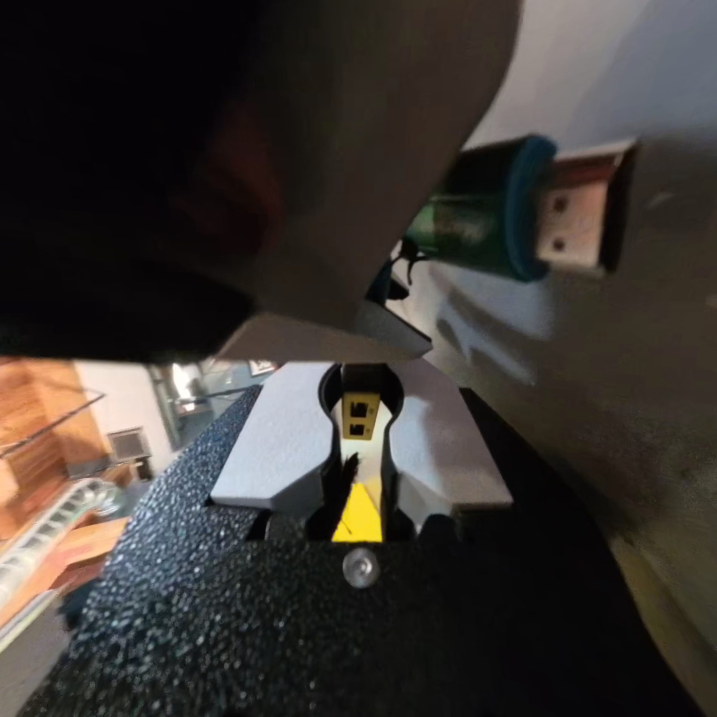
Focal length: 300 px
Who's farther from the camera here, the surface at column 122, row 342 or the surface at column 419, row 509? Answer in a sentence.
Between the surface at column 122, row 342 and the surface at column 419, row 509, the more distant from the lens is the surface at column 419, row 509.
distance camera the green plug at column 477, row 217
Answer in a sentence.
The green plug at column 477, row 217 lies at roughly 6.1cm from the camera.
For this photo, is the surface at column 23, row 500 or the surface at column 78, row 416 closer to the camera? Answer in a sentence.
Checking the surface at column 23, row 500 against the surface at column 78, row 416, the one with less depth is the surface at column 23, row 500.
